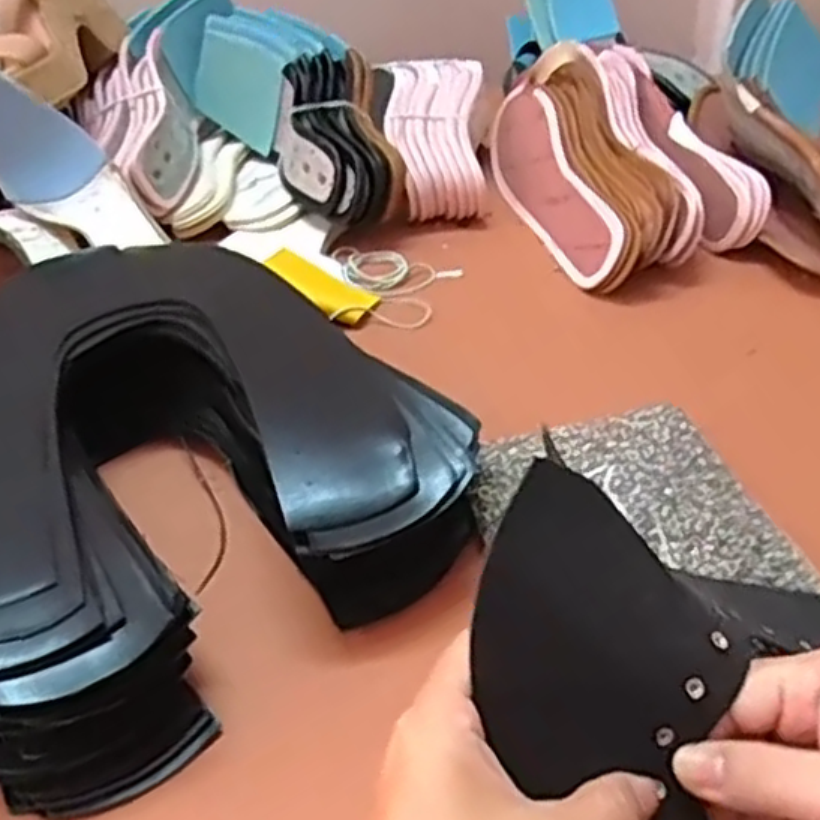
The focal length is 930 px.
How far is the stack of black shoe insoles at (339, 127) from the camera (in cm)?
70.6
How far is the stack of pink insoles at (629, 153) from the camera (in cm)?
68.0
